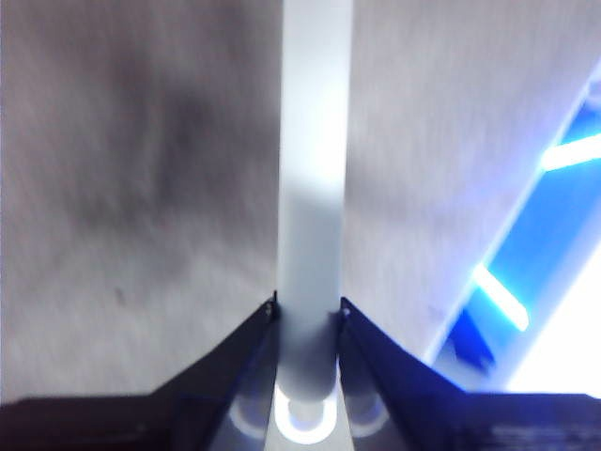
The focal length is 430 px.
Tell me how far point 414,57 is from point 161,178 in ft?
0.435

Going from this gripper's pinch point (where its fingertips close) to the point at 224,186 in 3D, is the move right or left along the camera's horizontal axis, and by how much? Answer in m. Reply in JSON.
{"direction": "left", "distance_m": 0.040}

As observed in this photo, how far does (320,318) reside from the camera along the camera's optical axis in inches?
4.48

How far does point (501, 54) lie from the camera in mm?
193

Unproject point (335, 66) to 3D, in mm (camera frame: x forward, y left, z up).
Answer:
(104, -7, 39)

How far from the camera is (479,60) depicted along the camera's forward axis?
0.194m

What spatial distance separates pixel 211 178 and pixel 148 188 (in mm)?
32

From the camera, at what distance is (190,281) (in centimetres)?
21.4

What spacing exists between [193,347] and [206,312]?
0.019 meters

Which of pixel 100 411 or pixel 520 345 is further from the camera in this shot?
pixel 520 345

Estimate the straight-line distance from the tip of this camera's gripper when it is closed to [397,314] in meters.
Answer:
0.088

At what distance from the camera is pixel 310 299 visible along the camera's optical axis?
0.370ft

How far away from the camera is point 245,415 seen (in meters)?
0.091

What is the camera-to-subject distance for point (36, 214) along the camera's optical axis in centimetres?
21.9

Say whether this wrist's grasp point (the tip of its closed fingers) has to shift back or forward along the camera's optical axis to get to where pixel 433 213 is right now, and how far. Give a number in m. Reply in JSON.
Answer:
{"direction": "forward", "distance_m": 0.069}

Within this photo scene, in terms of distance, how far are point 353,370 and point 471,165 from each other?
0.132 metres

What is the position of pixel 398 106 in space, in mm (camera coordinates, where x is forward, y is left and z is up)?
(198, -42, 56)

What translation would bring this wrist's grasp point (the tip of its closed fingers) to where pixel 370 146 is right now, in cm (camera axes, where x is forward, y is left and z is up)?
(6.8, -2.9, 6.5)

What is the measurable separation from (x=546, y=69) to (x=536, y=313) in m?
0.117

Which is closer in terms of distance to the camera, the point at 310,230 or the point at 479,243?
the point at 310,230

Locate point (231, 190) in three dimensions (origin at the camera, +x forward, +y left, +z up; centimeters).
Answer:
(20.7, 3.7, 1.8)

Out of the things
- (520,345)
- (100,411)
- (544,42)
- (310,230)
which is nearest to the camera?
(100,411)

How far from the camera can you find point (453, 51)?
194mm

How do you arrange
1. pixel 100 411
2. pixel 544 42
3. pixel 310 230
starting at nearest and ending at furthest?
pixel 100 411
pixel 310 230
pixel 544 42

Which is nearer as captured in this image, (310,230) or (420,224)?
(310,230)

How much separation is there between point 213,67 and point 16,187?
0.390ft

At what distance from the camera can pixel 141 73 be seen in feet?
0.676
